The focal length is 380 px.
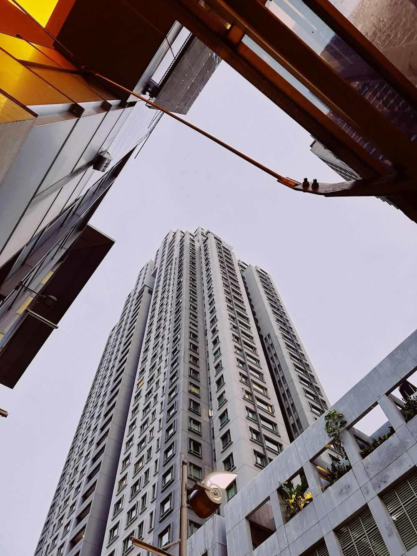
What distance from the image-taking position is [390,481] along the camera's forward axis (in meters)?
16.1

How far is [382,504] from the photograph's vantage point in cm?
1605

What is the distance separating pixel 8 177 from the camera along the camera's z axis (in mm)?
5379

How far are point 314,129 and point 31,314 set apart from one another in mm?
15925

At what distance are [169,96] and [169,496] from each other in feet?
102

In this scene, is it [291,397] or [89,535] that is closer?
[89,535]

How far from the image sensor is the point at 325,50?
4789 millimetres

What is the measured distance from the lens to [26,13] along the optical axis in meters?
7.80

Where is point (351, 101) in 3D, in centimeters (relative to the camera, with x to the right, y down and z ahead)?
(174, -215, 460)

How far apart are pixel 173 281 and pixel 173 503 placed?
159 ft

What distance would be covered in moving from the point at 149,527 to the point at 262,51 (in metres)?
36.3

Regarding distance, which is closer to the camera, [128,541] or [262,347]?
[128,541]

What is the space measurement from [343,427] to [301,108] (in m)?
18.1

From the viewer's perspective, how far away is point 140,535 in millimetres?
32156

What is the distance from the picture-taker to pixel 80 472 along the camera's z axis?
52.0 meters

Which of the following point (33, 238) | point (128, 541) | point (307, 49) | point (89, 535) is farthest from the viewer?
point (89, 535)

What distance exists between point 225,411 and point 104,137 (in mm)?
35252

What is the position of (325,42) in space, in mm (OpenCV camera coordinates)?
(1475, -2965, 4773)

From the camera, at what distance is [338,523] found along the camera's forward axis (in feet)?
55.7

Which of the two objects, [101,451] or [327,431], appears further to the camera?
[101,451]

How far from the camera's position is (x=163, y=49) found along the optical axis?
1166cm

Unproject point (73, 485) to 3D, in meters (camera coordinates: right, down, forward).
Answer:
(-18.54, 28.48, 52.03)

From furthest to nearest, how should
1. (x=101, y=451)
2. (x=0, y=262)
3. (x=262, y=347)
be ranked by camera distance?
1. (x=262, y=347)
2. (x=101, y=451)
3. (x=0, y=262)
